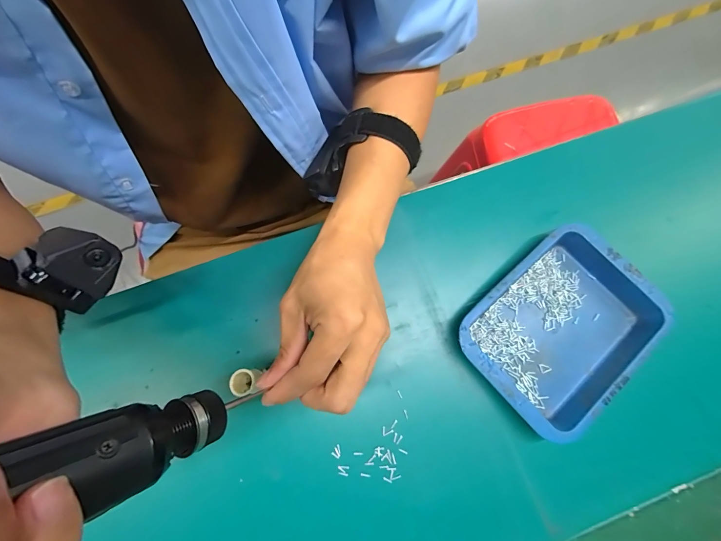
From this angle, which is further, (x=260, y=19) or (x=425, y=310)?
(x=425, y=310)

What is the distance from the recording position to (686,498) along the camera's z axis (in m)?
0.26

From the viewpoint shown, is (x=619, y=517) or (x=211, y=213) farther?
(x=211, y=213)

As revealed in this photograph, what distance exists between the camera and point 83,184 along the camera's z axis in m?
0.27

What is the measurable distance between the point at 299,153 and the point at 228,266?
125mm

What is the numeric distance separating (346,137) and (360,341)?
6.65 inches

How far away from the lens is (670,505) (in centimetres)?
25.9

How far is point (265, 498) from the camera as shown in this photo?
0.842ft

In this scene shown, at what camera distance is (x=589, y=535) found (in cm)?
25.3

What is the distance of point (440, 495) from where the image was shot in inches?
10.19

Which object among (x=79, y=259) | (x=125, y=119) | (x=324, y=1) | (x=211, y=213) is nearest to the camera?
(x=79, y=259)

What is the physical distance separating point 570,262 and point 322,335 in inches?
9.61

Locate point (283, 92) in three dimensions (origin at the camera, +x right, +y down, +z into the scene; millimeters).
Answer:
(-54, -124, 227)

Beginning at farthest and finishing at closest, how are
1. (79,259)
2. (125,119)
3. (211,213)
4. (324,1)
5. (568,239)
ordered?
(211,213), (568,239), (125,119), (324,1), (79,259)

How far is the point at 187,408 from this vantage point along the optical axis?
0.472 feet

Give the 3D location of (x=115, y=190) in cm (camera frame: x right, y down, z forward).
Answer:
(-21.7, -7.1, 29.0)

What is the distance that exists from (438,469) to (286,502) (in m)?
0.12

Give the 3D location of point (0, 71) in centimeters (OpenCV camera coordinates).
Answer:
(-21.2, -11.7, 19.2)

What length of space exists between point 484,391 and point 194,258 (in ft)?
1.44

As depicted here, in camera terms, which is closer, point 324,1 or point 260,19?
point 260,19

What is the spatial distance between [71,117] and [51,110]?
0.041ft

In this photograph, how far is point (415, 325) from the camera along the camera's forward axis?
0.29 m

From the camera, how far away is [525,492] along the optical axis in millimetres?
257
